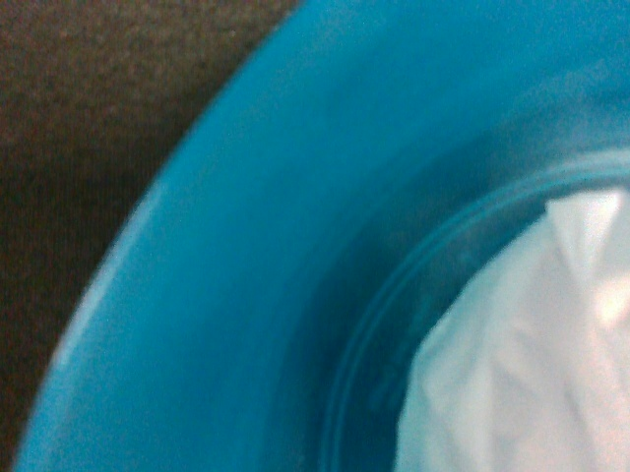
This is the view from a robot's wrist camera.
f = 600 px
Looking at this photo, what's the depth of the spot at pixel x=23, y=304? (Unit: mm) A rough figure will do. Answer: 83 mm.
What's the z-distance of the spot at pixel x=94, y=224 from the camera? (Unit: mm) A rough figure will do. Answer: 83 mm.
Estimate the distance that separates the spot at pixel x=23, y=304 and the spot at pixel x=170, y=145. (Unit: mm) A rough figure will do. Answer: 30 mm.
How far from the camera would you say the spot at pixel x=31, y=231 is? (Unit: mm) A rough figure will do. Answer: 83 mm.
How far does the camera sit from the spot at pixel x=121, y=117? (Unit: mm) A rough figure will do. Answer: 83 mm.
